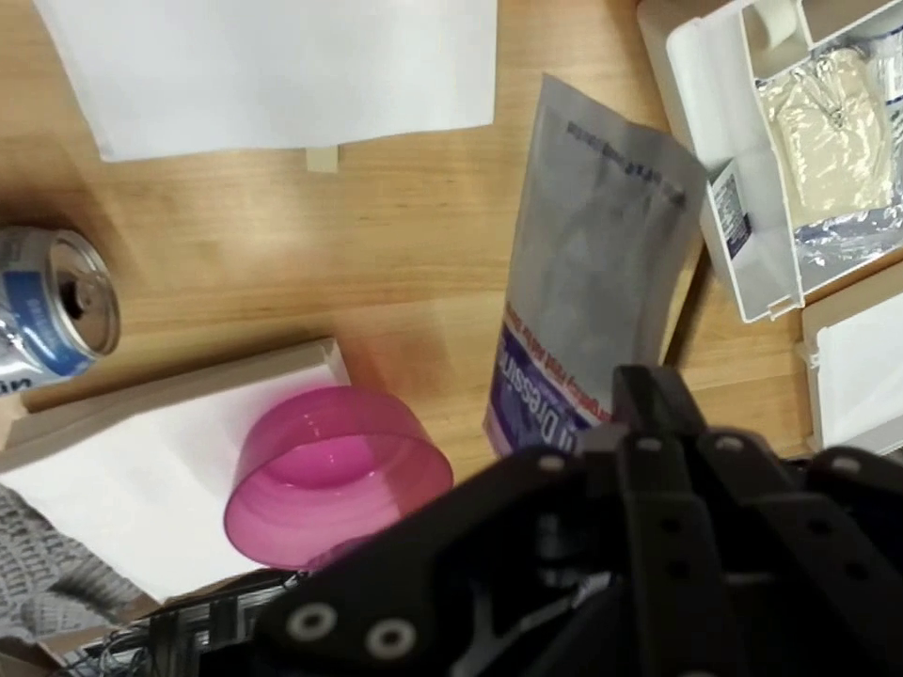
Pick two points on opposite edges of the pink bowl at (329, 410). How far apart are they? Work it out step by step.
Real size ≈ 11.0 cm
Edges: (225, 529), (415, 417)
Apparent size = √((415 − 225)² + (529 − 417)²) = 221 px
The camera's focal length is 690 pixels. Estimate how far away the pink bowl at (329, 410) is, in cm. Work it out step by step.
Distance = focal length × real size / apparent size = 690 × 11.0 / 221 = 34.3 cm
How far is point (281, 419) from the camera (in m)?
0.349
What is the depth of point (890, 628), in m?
0.075
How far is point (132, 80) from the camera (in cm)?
26.7
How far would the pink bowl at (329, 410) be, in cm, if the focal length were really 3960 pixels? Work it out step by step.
Distance = focal length × real size / apparent size = 3960 × 11.0 / 221 = 197.1 cm
